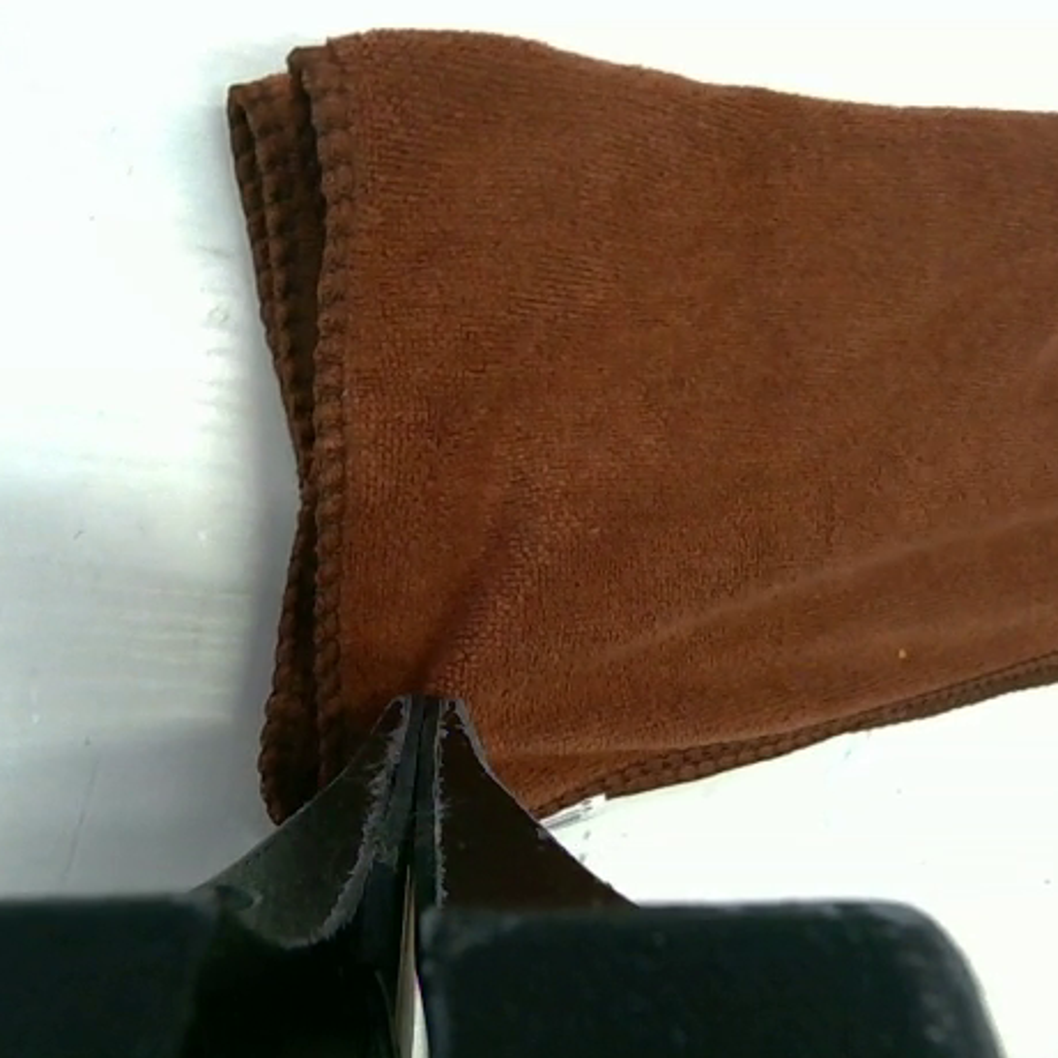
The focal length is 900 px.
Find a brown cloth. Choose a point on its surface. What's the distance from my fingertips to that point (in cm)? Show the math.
Where the fingertips would meet: at (429, 707), depth ≈ 14.8 cm
Brown cloth: at (744, 424), depth ≈ 18.3 cm
Forward = object depth - fingertip depth = 18.3 - 14.8 = 3.5 cm
Right of the fingertips ≈ 6.2 cm
Down from the fingertips ≈ -5.2 cm
Distance = sqrt(forward^2 + right^2 + down^2) = sqrt(3.5^2 + 6.2^2 + (-5.2)^2) = 8.8 cm
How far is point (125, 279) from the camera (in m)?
0.143
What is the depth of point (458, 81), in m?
0.151
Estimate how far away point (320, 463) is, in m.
0.146
